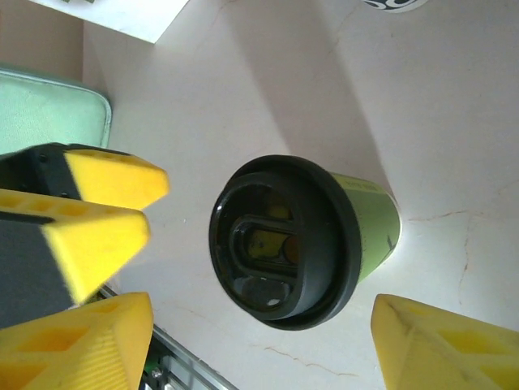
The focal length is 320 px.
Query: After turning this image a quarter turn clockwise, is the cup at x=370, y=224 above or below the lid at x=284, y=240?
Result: below
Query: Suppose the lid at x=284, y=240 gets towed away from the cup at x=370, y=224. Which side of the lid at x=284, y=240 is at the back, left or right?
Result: right
